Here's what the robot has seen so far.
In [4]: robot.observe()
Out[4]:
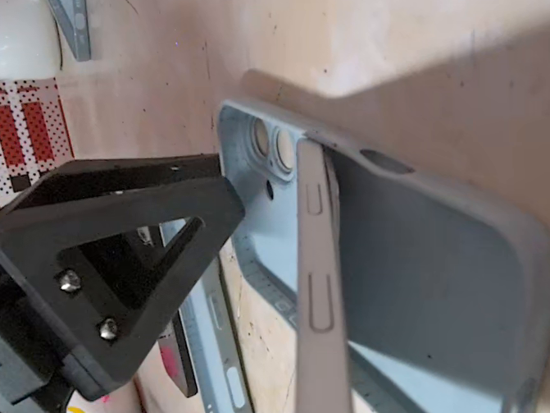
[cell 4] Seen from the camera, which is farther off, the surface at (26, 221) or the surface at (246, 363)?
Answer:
The surface at (246, 363)
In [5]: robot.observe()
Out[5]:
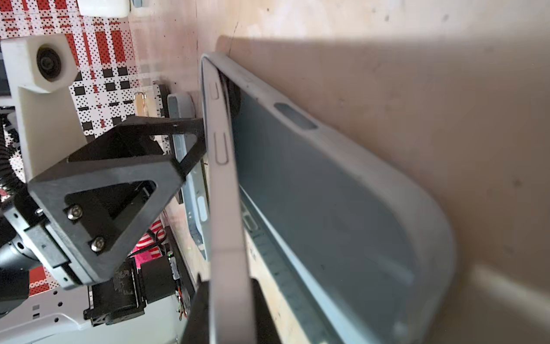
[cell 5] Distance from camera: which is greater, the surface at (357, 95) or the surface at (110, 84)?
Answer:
The surface at (110, 84)
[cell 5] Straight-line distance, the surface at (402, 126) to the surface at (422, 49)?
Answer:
~1.7 cm
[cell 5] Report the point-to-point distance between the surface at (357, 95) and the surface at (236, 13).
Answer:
~8.0 cm
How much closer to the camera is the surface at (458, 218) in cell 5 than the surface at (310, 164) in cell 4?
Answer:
7.2 cm
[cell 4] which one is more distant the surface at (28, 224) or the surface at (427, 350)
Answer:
The surface at (28, 224)
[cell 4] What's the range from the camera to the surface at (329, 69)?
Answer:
~16.8 cm
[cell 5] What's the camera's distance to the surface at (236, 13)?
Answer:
~13.1 cm
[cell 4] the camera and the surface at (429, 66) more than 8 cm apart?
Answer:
Yes
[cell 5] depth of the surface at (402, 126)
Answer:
~7.3 cm
